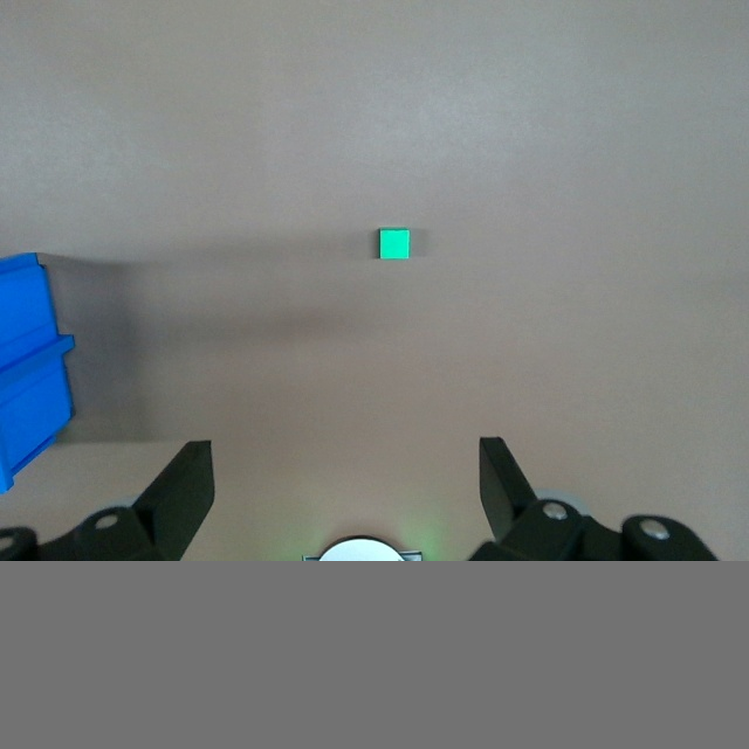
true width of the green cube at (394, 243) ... 3.8 cm
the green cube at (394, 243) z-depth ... 56.2 cm
